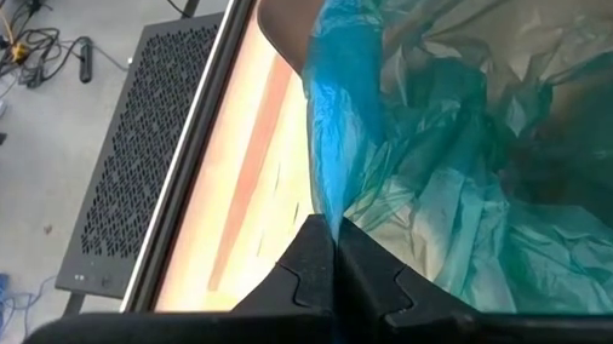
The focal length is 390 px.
(1) Looking at this photo, what's the depth of the point at (345, 338)?
Solution: 0.3 ft.
(2) Q: distance between the point at (345, 338) and the point at (56, 125)?
Solution: 7.4 ft.
(3) What's the distance from my viewpoint to the point at (56, 126)?
Solution: 6.3 ft.
(4) Depth estimate for the point at (344, 222), please.
Solution: 0.3 ft.
(5) The point at (248, 95) — depth?
Solution: 1.5 ft.
